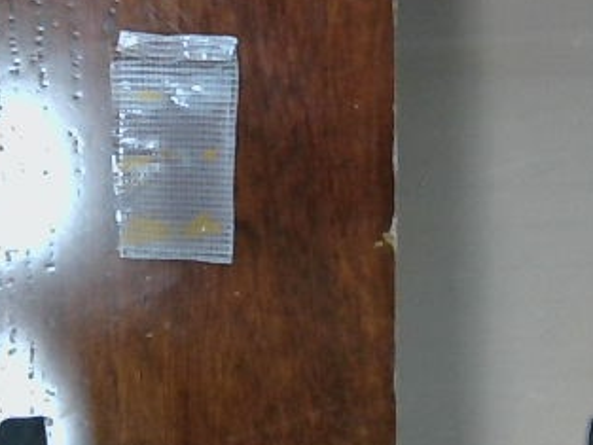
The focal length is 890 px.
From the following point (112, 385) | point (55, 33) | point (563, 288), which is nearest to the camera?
point (55, 33)

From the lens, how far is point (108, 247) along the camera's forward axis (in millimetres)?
235

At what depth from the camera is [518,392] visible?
474 millimetres

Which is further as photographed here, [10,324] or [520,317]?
[520,317]

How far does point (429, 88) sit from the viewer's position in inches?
16.86

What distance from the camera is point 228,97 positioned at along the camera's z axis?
22.6 cm

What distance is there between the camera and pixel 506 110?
0.43 metres

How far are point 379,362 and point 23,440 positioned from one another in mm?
132

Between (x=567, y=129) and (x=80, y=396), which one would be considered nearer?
(x=80, y=396)

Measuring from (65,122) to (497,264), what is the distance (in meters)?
0.28

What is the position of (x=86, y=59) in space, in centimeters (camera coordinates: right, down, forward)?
(-5.4, -4.2, 22.3)

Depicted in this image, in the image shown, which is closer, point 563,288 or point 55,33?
point 55,33

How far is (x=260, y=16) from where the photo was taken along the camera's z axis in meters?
0.22

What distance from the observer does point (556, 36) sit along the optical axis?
1.391 ft

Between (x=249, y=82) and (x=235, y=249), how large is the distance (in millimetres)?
45

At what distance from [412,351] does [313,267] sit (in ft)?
0.78

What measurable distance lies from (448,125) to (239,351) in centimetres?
22.5

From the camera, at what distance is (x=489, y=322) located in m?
0.46

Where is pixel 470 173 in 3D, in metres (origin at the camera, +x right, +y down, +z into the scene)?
(0.085, -0.025, 0.441)

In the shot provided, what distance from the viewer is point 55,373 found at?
0.797ft

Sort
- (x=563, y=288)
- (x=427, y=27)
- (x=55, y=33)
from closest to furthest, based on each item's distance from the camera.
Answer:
(x=55, y=33) < (x=427, y=27) < (x=563, y=288)

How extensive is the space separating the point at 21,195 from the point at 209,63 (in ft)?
0.20

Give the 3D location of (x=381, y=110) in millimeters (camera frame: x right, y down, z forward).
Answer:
(22, -29, 229)
